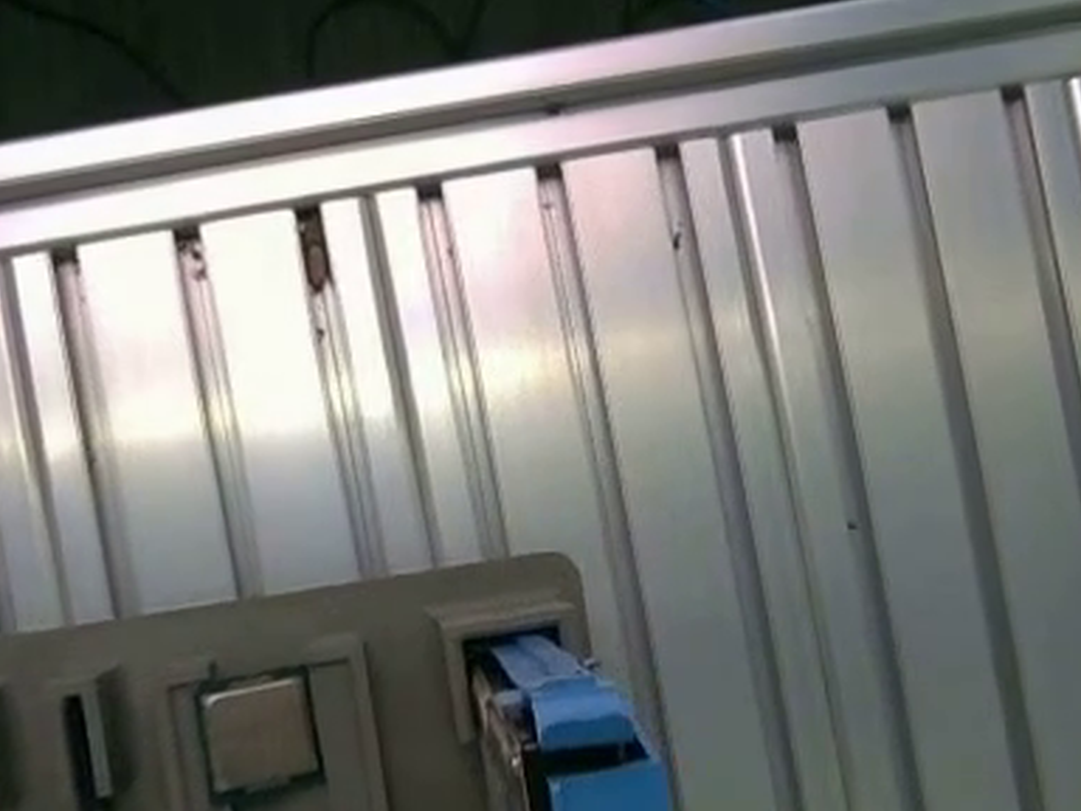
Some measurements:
[INFO] the chip at (251, 733) - width: 3 cm.
